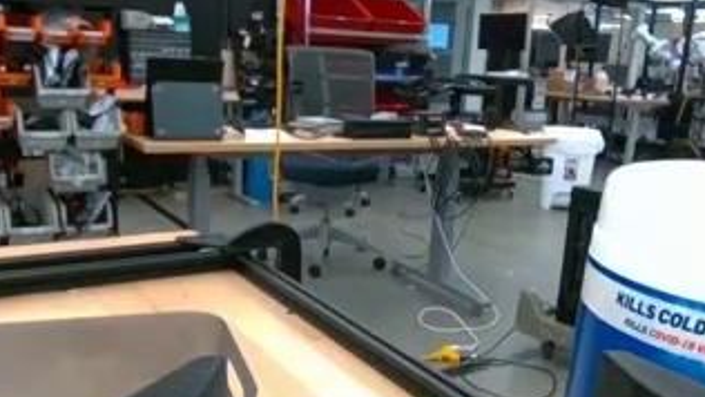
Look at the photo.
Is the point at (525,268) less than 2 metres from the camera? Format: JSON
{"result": false}
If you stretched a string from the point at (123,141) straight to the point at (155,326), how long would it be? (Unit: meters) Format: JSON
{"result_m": 1.89}
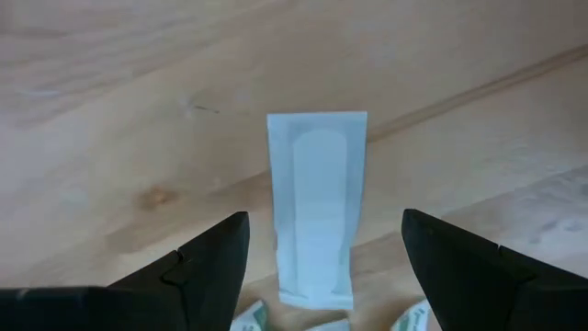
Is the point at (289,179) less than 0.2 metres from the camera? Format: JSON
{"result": true}
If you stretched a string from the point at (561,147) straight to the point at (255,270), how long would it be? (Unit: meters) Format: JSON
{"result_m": 0.13}
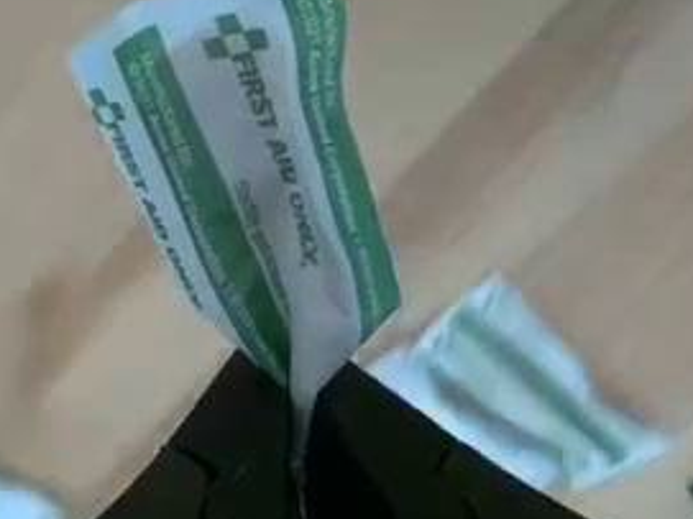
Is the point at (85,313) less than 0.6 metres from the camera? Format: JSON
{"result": true}
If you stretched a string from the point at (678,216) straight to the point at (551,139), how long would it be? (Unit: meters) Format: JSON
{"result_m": 0.05}
